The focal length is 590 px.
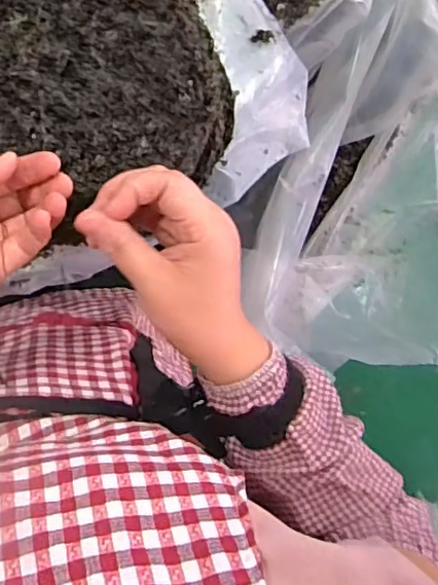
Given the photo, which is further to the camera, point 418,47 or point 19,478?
point 418,47

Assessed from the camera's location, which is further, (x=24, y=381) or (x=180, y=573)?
(x=24, y=381)

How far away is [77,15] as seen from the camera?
0.39 m

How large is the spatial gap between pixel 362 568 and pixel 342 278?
80.0 centimetres

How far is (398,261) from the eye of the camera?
1.10 metres

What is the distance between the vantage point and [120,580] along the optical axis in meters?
0.25

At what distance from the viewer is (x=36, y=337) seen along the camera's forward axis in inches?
20.65

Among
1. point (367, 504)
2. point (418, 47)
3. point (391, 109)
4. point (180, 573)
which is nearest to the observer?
point (180, 573)

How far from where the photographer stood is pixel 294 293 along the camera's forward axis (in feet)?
3.23

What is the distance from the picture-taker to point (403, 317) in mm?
1070

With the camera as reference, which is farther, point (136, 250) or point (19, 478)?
point (136, 250)

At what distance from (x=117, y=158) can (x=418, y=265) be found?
81.1 centimetres

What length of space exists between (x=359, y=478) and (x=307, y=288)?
61.8cm

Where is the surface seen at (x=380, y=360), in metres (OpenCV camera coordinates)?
(0.262, 0.109, 0.988)

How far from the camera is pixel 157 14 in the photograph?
0.40 m

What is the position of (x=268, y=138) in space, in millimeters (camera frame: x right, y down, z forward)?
(51, -159, 609)

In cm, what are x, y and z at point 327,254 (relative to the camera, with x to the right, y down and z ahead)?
(18.7, -6.7, 103.8)

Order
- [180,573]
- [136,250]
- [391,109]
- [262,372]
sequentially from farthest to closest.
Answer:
1. [391,109]
2. [262,372]
3. [136,250]
4. [180,573]

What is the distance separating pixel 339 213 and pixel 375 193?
0.12m

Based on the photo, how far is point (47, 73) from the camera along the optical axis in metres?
0.40

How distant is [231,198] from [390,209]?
0.59 m

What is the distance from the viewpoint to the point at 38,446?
1.047 feet

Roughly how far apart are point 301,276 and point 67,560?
2.549ft
